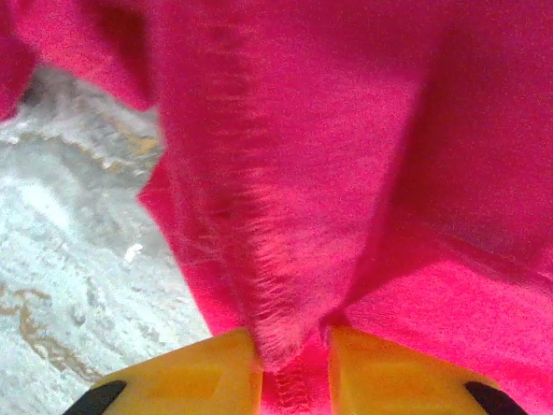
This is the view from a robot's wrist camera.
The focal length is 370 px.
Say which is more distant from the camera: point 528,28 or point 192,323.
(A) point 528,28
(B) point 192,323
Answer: B
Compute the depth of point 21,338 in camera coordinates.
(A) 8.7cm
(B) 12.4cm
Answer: B
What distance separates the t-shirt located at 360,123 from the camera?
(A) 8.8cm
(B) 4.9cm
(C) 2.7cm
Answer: A
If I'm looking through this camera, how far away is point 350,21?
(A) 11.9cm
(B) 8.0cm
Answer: B
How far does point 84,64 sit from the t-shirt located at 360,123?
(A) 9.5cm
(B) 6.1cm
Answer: B
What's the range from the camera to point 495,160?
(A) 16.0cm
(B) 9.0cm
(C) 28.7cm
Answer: B
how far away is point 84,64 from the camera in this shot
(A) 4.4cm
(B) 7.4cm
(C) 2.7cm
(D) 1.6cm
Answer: B
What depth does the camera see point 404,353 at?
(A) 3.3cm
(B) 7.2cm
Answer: B
